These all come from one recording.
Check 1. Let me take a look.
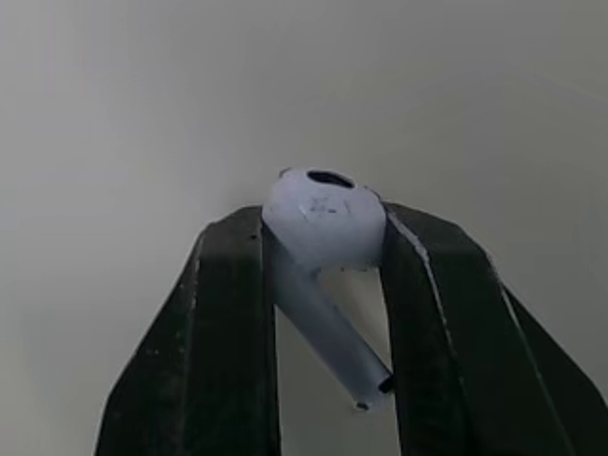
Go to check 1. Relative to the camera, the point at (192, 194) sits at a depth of 10 cm.
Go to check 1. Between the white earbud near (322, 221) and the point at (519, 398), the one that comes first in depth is the point at (519, 398).
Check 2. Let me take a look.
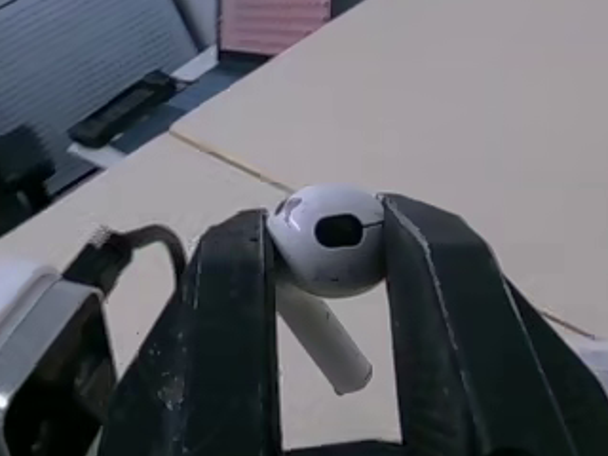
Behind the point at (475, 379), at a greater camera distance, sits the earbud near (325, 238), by 3 cm.
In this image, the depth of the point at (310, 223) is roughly 10 cm.
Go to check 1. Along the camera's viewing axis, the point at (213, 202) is 10 cm out.
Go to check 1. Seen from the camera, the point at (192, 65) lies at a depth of 10 cm.
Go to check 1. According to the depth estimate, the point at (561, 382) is 7 cm from the camera.
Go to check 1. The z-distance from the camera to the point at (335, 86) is 10 cm.
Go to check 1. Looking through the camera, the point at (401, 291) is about 8 cm away.
